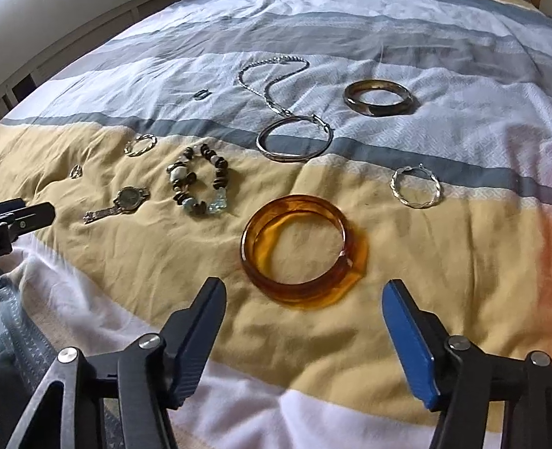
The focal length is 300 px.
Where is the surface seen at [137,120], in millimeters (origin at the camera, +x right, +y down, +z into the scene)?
(-180, -128, 334)

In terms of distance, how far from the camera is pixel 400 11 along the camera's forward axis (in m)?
0.494

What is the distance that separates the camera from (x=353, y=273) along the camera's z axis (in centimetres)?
17.7

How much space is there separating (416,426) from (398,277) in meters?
0.090

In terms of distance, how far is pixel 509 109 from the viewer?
0.235 meters

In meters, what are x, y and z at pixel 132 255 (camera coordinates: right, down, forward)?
(-0.106, 0.024, 0.201)

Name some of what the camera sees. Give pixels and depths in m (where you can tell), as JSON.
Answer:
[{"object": "amber bangle", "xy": [303, 250]}, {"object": "quilt", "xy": [442, 264], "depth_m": 0.165}]

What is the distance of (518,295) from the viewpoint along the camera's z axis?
13.8 centimetres

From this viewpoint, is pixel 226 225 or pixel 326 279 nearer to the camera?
pixel 326 279

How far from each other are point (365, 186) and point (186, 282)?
14.4 centimetres

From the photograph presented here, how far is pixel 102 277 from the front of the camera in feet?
0.649

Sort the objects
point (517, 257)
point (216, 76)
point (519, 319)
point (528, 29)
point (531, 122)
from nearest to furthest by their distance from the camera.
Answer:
point (519, 319)
point (517, 257)
point (531, 122)
point (216, 76)
point (528, 29)

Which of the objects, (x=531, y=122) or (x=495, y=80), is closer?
(x=531, y=122)

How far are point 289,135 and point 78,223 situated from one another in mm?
215

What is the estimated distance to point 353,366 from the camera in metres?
0.143

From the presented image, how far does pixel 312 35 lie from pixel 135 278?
451mm

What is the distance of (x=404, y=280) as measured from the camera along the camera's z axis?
166 mm

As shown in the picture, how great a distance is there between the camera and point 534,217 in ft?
0.529
